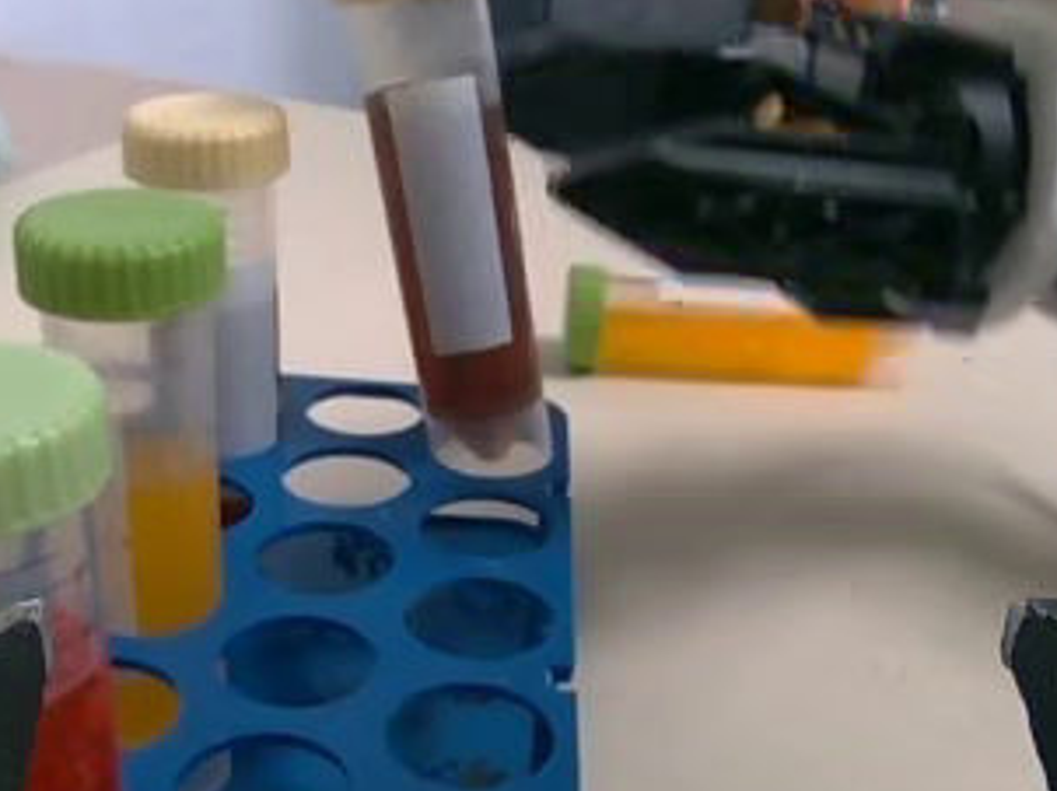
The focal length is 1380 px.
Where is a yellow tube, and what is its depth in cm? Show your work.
Pixel: (631, 330)
Edges: (569, 315), (873, 366)
Size in the image = sqrt((873 - 569)^2 + (366 - 315)^2) = 308 px
Real size ≈ 10.3 cm
Depth = focal length * real size / size in the image = 1380 * 10.3 / 308 = 46.1 cm
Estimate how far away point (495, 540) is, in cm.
29.3
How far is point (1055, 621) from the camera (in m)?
0.10
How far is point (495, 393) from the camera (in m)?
0.30
